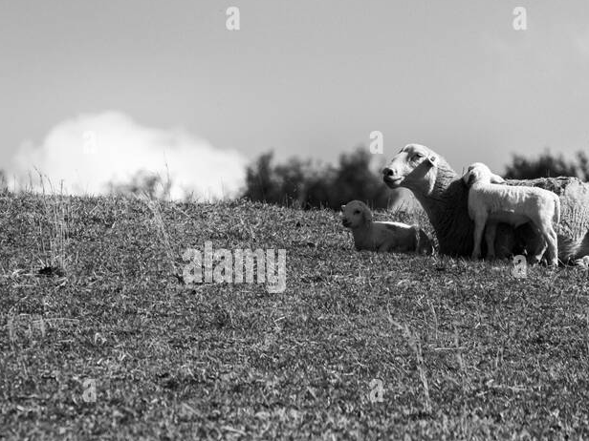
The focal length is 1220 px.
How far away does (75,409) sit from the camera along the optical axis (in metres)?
12.5

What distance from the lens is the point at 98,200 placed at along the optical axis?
85.4 feet

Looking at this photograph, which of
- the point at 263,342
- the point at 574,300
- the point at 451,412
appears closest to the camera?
the point at 451,412

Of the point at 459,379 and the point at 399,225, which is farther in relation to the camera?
the point at 399,225

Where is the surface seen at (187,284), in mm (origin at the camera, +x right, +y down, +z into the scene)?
(-1682, 1016, 19231)

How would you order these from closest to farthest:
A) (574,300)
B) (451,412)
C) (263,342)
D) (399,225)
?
(451,412)
(263,342)
(574,300)
(399,225)

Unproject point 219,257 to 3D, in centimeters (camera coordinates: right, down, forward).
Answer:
(-133, 65, 2161)

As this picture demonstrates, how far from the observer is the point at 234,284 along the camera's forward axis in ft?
64.4

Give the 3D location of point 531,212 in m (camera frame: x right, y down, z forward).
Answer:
(4.19, -0.13, 21.99)

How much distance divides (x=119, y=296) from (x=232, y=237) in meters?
5.50

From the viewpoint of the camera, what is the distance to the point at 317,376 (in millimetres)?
14418

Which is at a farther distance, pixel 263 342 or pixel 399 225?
pixel 399 225

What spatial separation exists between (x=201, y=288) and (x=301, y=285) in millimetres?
1710

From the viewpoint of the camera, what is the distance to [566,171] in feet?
187

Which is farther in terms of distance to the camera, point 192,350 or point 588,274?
point 588,274

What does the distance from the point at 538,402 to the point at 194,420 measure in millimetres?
4060

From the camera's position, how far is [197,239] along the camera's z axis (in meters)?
23.0

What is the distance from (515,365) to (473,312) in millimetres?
2798

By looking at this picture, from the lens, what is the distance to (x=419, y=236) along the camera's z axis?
2349cm

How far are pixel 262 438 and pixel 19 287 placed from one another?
755 cm

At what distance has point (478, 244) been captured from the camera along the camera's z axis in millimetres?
22171

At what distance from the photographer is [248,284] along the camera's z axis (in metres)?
19.7

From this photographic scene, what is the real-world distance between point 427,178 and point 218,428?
37.9ft
